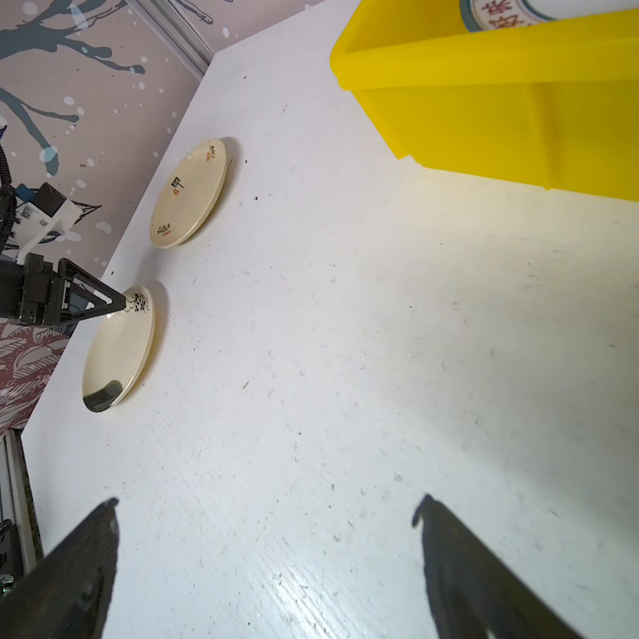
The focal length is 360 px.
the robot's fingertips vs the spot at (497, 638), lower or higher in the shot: higher
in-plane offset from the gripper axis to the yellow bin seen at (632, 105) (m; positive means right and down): 0.126, -0.093
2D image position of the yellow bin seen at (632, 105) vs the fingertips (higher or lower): higher
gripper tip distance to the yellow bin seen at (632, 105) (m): 0.177
